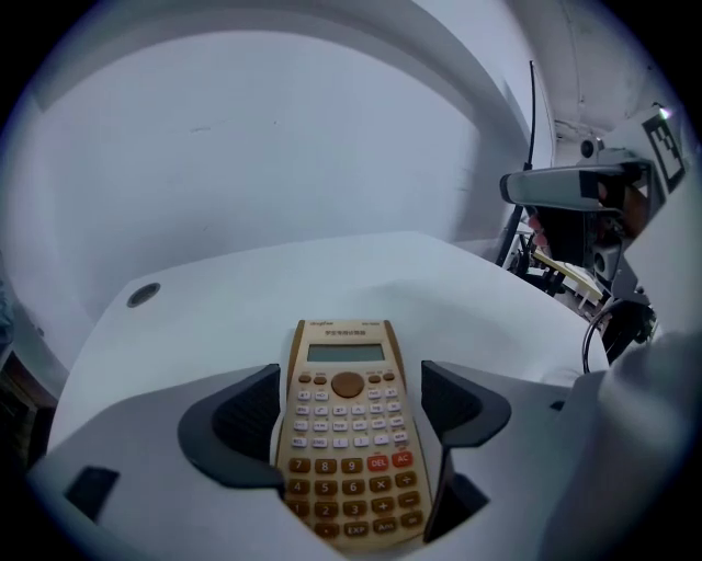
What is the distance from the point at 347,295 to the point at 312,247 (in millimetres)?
193

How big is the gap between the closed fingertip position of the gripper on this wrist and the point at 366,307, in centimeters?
10.8

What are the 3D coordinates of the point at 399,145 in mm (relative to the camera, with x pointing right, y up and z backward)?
(175, 483, -484)

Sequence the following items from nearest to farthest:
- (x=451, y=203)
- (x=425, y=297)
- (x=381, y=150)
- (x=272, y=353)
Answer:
(x=272, y=353), (x=425, y=297), (x=381, y=150), (x=451, y=203)

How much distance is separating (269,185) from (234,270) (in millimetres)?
255

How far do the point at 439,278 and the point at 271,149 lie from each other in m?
0.498

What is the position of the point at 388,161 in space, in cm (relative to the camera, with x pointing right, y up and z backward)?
(13.3, 41.5, -50.1)

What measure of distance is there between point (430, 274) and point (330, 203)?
1.194 feet

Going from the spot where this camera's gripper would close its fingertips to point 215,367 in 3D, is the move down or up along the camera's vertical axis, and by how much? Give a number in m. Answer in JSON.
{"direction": "down", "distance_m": 0.033}

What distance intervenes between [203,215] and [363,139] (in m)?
0.509

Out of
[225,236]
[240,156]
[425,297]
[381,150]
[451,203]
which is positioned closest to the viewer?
[425,297]

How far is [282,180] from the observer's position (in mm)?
387

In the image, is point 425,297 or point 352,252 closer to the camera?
point 425,297

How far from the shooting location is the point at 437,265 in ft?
1.105

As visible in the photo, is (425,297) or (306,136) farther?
(306,136)

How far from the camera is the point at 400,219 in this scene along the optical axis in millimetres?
650

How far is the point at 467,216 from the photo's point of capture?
0.898 metres

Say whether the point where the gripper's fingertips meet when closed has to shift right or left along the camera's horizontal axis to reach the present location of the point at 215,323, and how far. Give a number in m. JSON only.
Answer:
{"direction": "left", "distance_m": 0.177}

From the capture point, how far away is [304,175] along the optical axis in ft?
1.341

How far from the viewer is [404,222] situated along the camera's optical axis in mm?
666

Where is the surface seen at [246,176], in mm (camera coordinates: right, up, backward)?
(-266, 261, -339)

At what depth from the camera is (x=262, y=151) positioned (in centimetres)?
32.7

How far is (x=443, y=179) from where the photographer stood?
2.158ft

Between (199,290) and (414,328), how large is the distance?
32.6cm

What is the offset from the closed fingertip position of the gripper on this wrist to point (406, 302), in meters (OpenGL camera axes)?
(0.071, 0.020, -0.117)

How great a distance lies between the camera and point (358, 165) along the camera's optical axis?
464 mm
